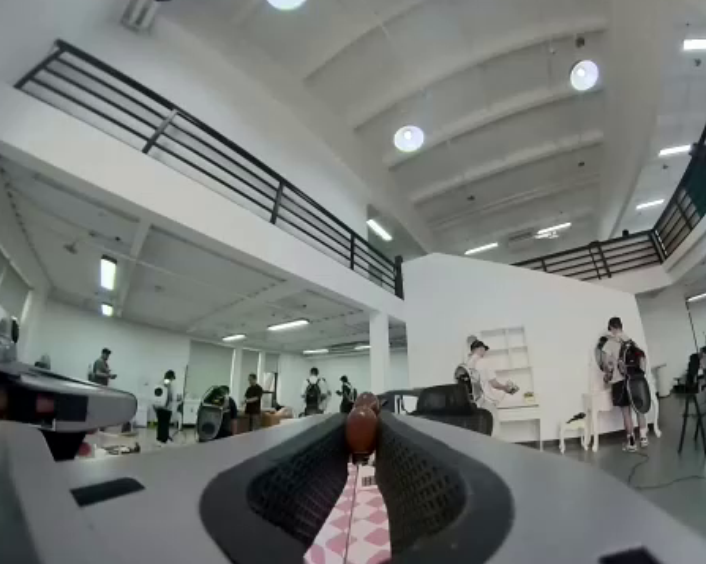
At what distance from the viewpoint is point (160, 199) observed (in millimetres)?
1660

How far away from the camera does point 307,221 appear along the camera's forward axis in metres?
3.42

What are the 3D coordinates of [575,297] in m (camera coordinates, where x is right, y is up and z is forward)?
(3.607, -0.210, 2.999)

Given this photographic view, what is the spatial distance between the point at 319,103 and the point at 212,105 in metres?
2.54

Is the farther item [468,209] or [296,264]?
[468,209]

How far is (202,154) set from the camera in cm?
232.0

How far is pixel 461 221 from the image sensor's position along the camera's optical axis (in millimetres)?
7794

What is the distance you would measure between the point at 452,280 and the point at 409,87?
160.23 inches

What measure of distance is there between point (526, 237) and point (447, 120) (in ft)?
17.96

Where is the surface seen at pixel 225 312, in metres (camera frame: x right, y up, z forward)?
(-2.734, -0.618, 4.748)

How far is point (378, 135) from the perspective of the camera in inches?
208.66

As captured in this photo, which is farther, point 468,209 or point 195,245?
point 468,209

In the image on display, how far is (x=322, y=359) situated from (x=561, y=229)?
32.962 ft

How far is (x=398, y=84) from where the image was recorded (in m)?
4.10

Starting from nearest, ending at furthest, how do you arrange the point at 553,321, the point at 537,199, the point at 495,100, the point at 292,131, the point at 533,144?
the point at 553,321 → the point at 292,131 → the point at 495,100 → the point at 533,144 → the point at 537,199

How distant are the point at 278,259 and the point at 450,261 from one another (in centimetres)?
346.7

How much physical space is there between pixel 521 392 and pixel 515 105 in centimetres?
589.9

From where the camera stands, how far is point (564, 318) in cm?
301.5

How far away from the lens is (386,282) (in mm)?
5297

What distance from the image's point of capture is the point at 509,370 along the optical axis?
326.4 cm

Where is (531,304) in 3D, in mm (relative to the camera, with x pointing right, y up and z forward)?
(2997, -343, 3426)

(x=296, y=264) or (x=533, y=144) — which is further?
(x=533, y=144)

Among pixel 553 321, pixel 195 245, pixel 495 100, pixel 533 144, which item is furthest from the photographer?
pixel 533 144
